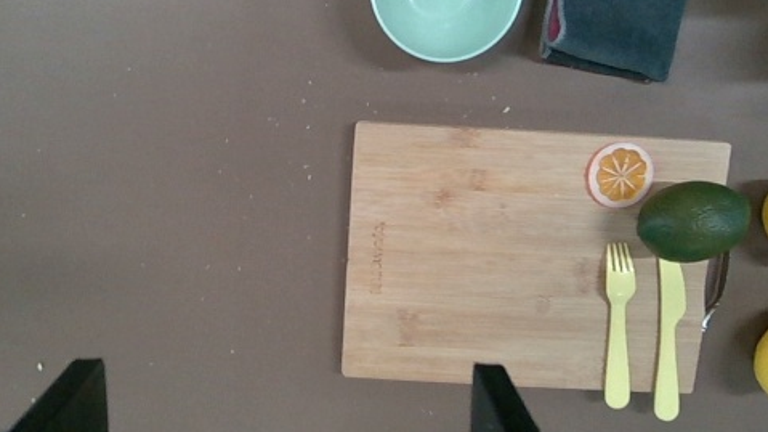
the cutting board near (x=480, y=233) depth from viewpoint - 55.1 centimetres
grip width for the orange slice - 5.7 centimetres
